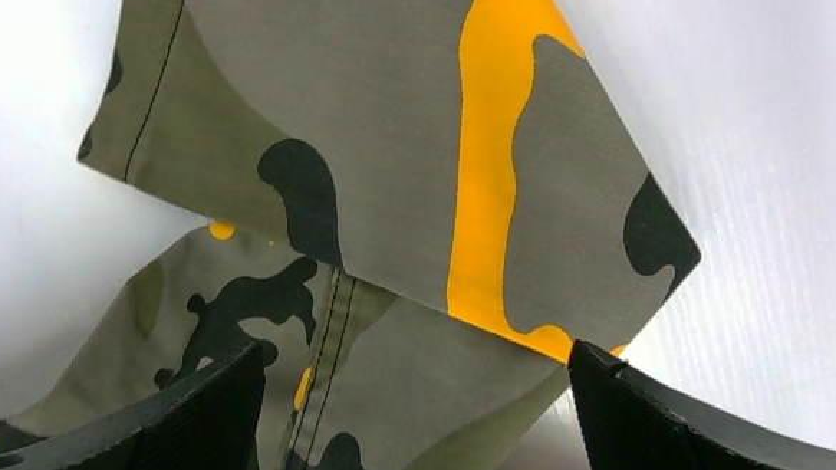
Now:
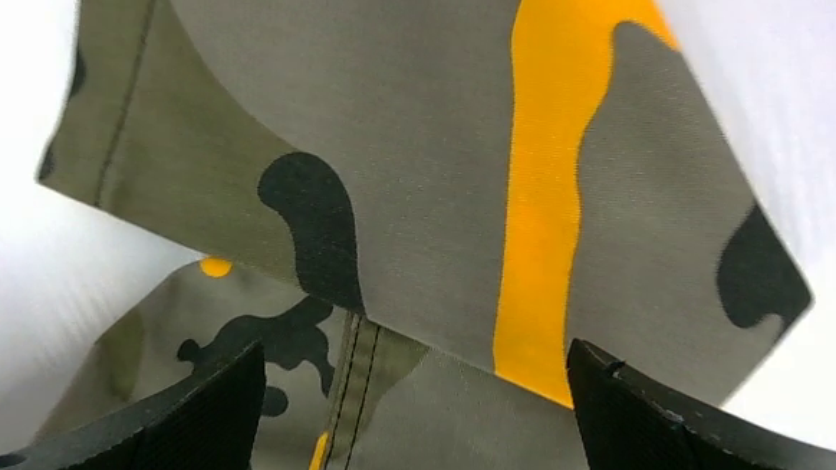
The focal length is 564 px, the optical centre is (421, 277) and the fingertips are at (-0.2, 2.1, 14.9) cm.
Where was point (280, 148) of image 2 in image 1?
[276, 135]
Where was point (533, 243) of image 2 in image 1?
[478, 210]
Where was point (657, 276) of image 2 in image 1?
[576, 235]
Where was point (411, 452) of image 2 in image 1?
[380, 380]
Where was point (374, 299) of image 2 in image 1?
[351, 257]
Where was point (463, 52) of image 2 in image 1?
[422, 60]
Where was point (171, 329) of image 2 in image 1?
[184, 283]
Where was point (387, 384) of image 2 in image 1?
[361, 327]
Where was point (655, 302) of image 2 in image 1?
[575, 255]
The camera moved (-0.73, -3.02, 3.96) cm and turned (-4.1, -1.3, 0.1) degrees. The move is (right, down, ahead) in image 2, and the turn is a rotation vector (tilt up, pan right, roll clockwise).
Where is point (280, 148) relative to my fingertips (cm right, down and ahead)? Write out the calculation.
Same point in image 1: (276, 135)
Lens distortion: small
Without the rotation = (276, 135) rotated by (4.1, 1.3, -0.1) degrees = (286, 92)
Disparity in y = 92 - 148 = -56 px
Pixels from centre = 92 - 277 = -185 px
Depth = (focal length · move down - pixels from centre · move ahead) / disparity = (564 · (-3.02) - (-185) · 3.96) / (-56) = (-1703.28 - (-732.6)) / (-56) = -970.68 / (-56) = 17.3 cm
Right of the camera = (x - centre x) · depth / focal length = (280 - 421) · 17.3 / 564 = -4.3 cm
Down from the camera = (y - centre y) · depth / focal length = (148 - 277) · 17.3 / 564 = -4.0 cm
Offset = (right, down, depth) - fingertips = (-4.3, -4.0, 17.3) - (-0.2, 2.1, 14.9) = (-4.1, -6.1, 2.4) cm
Would closing now pinch that exact spot? no
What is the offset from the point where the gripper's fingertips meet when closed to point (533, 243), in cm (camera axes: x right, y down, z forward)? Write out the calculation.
Same point in image 1: (478, 210)
Lens distortion: small
Without the rotation = (478, 210) rotated by (4.1, 1.3, -0.1) degrees = (492, 168)
Disparity in y = 168 - 243 = -75 px
Pixels from centre = 168 - 277 = -109 px
Depth = (focal length · move down - pixels from centre · move ahead) / disparity = (564 · (-3.02) - (-109) · 3.96) / (-75) = (-1703.28 - (-431.64)) / (-75) = -1271.64 / (-75) = 17.0 cm
Right of the camera = (x - centre x) · depth / focal length = (533 - 421) · 17.0 / 564 = 3.4 cm
Down from the camera = (y - centre y) · depth / focal length = (243 - 277) · 17.0 / 564 = -1.0 cm
Offset = (right, down, depth) - fingertips = (3.4, -1.0, 17.0) - (-0.2, 2.1, 14.9) = (3.6, -3.1, 2.1) cm
Would closing now pinch that exact spot? no
